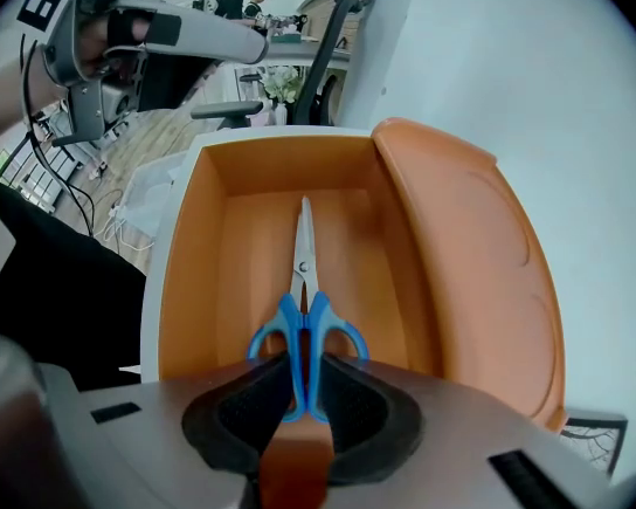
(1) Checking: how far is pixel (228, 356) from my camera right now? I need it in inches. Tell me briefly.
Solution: About 4 inches.
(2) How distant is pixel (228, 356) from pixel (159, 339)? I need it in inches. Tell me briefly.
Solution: I get 2 inches.
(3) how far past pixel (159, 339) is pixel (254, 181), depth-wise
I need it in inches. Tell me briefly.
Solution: About 4 inches further away.
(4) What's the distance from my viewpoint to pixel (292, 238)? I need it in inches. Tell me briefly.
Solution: Maybe 6 inches.
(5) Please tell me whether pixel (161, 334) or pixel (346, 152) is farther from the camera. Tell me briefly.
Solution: Pixel (346, 152) is deeper.
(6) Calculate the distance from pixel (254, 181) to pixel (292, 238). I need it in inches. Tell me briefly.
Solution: roughly 3 inches
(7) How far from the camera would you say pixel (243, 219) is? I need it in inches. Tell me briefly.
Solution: Looks like 6 inches.
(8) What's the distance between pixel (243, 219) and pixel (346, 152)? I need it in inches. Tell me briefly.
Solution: It's about 4 inches.
